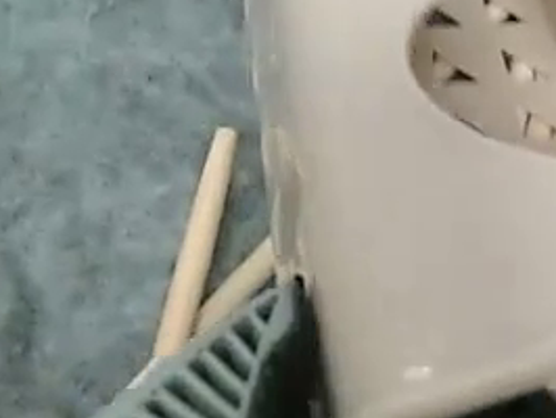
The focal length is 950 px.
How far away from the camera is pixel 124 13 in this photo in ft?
0.693

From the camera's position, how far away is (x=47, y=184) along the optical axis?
19.5cm

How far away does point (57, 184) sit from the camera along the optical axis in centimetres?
19.5

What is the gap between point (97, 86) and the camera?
204 millimetres

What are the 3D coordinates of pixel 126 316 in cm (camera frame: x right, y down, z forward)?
(-2.8, 2.0, 18.7)

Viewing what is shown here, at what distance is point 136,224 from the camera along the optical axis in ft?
0.633

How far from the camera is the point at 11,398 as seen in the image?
18.1 cm

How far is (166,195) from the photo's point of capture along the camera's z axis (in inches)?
7.70

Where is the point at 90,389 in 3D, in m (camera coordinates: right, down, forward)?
(-0.034, 0.033, 0.182)

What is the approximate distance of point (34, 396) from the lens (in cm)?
18.1

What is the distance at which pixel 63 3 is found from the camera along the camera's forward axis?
21.1 cm
